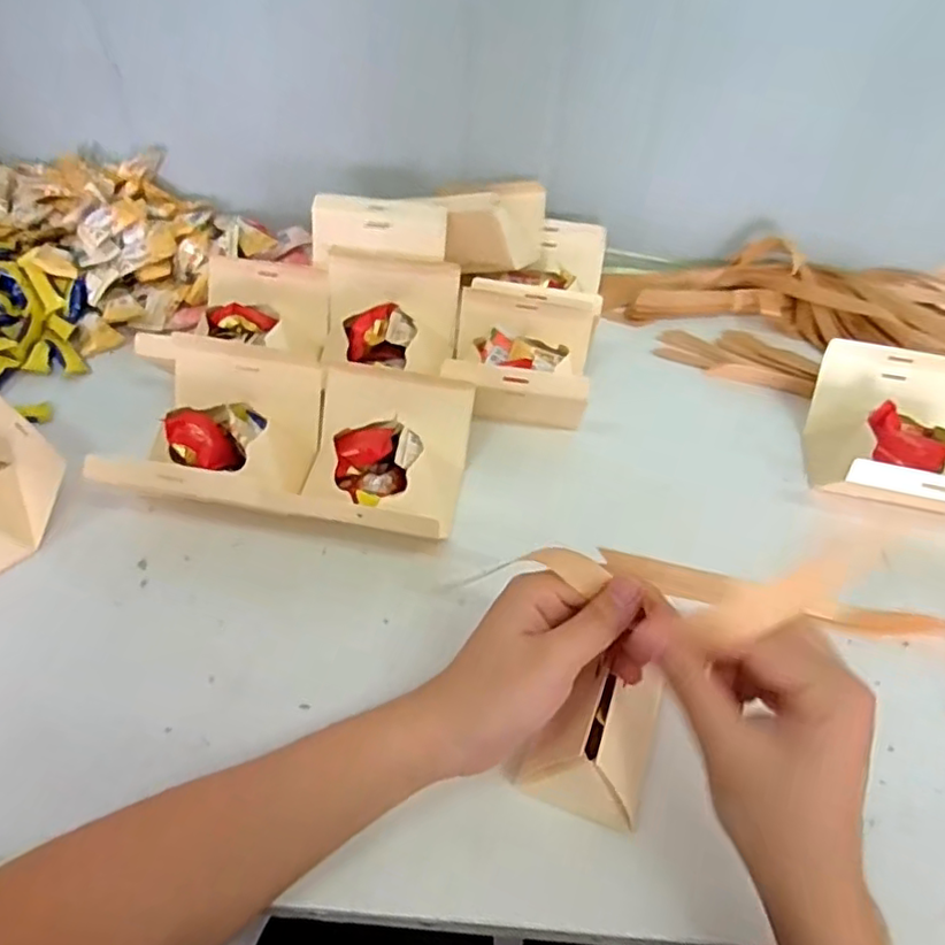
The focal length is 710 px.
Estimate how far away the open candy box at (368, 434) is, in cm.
57.8
